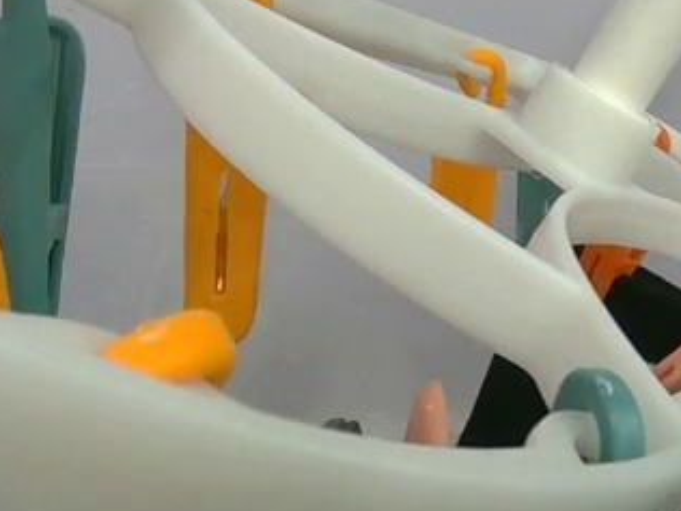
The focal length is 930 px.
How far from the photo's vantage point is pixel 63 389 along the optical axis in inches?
2.63

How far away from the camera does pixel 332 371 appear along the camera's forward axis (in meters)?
0.674

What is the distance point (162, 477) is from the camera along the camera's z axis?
69mm

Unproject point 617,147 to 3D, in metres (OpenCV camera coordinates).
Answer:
(0.049, -0.019, 0.161)

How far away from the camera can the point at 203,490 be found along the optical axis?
0.070m

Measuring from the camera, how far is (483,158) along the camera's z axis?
0.167 metres

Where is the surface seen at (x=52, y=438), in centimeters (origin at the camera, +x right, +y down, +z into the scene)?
(-1.9, 1.3, 6.7)

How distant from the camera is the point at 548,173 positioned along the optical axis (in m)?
0.162

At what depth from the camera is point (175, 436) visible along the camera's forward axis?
0.226 ft

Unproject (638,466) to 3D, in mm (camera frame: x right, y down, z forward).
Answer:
(31, 22, 93)

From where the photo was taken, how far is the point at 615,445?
0.308 feet

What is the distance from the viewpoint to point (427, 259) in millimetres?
114
